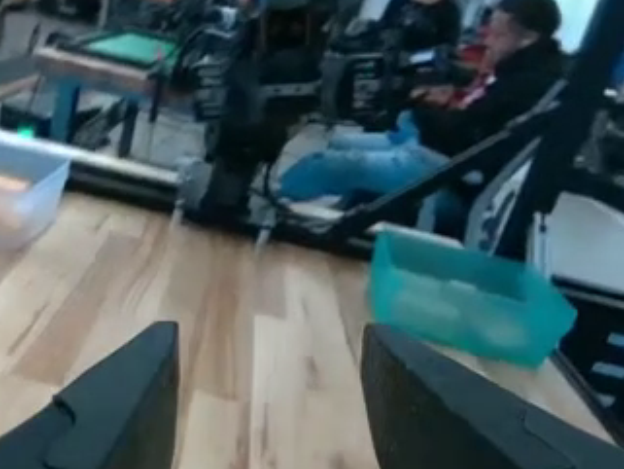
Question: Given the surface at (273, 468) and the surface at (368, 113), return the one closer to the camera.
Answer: the surface at (273, 468)

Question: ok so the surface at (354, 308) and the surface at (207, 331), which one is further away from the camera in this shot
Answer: the surface at (354, 308)

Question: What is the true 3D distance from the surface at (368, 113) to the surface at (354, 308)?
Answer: ~20.1 cm

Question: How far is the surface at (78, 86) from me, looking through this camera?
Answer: ~171.9 cm

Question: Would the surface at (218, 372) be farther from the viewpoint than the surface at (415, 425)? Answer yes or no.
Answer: yes

